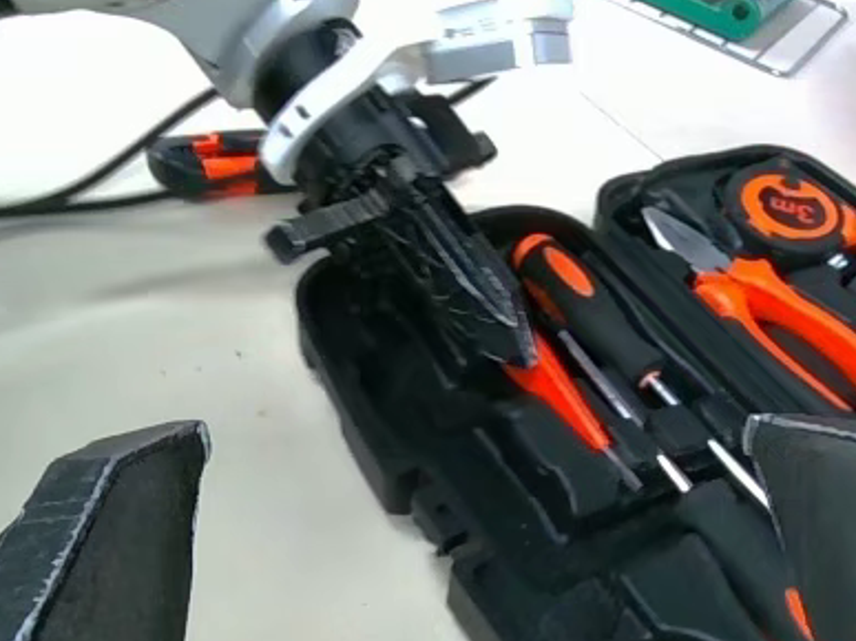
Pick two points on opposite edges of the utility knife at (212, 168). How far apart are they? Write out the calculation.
True size: about 2.8 cm
Opposite edges: (209, 134), (215, 197)
Size in pixels = sqrt((215 - 209)^2 + (197 - 134)^2) = 63 px
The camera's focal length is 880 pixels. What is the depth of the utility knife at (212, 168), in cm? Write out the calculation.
Depth = focal length * true size / size in pixels = 880 * 2.8 / 63 = 39.1 cm
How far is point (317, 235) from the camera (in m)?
0.286
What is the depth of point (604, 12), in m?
0.563
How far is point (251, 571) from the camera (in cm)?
26.7
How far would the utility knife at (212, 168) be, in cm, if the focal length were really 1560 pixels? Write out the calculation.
Depth = focal length * true size / size in pixels = 1560 * 2.8 / 63 = 69.3 cm
